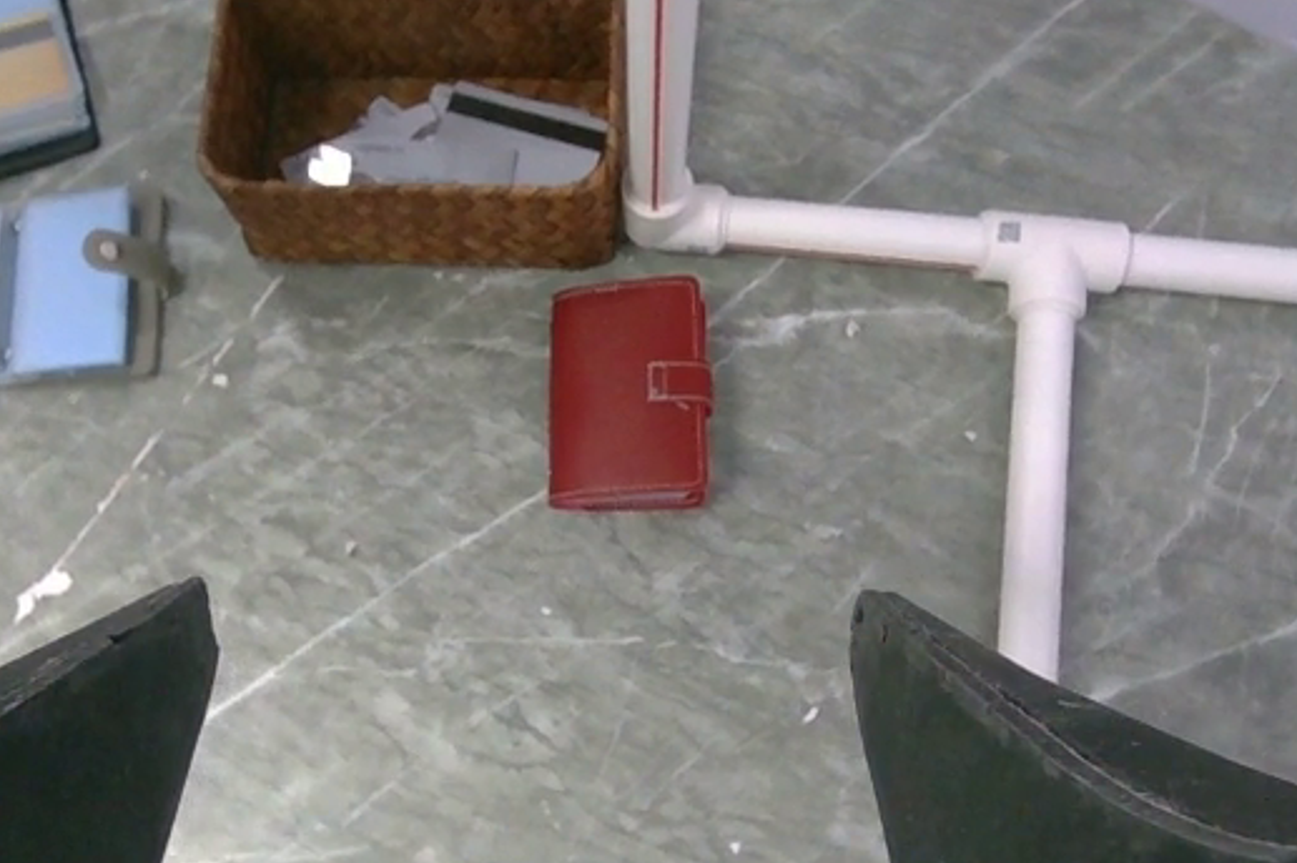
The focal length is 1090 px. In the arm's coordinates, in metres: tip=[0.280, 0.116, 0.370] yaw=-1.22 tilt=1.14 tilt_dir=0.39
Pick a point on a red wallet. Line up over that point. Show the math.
Red wallet: pixel (625, 324)
Where the gripper would land: (626, 723)
Error right in the image ≈ 0.003 m
Error up in the image ≈ 0.181 m
Image right, in the arm's axes = (cos(yaw), sin(yaw)) = (cos(-1.22), sin(-1.22)) = (0.344, -0.939)
Image up, in the arm's axes = (-sin(yaw), cos(yaw)) = (0.939, 0.344)
Move = error right × image right + error up × image up = 0.003 × (0.344, -0.939) + 0.181 × (0.939, 0.344) = (0.171, 0.059) m
Goal = tip + move = (0.280, 0.116) + (0.171, 0.059) = (0.451, 0.175) m
Length of the move = √(0.171² + 0.059²) = 0.181 m
Lined up already (within 0.02 m)? 0.181 ≥ 0.02, so no
